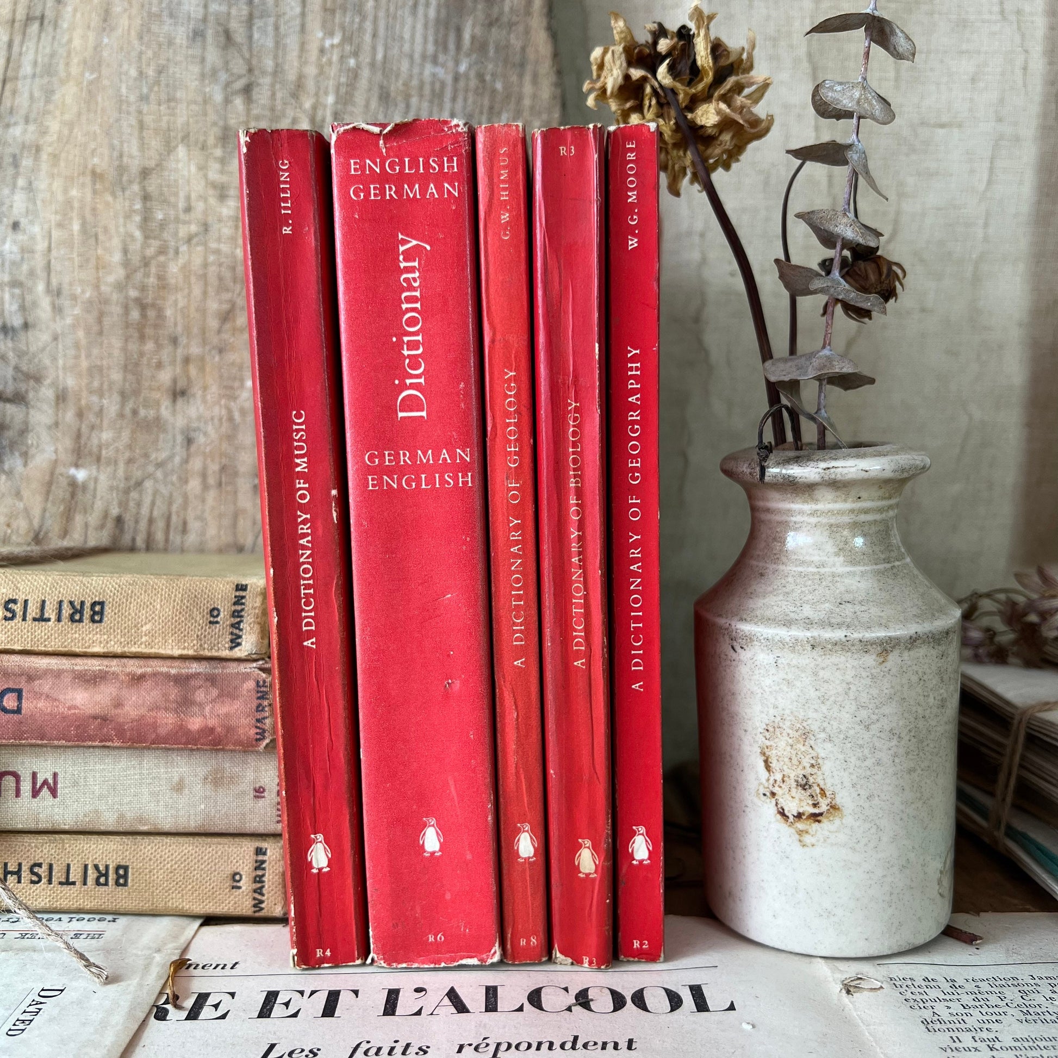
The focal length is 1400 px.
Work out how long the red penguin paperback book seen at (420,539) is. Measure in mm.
182 millimetres
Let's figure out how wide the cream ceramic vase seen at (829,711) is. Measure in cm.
5.8 centimetres
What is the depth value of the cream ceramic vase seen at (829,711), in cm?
31.0 centimetres
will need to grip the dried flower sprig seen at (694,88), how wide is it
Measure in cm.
4.2 centimetres
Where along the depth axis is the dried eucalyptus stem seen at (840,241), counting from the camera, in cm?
30.8 centimetres
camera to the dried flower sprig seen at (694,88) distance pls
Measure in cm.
31.1 centimetres
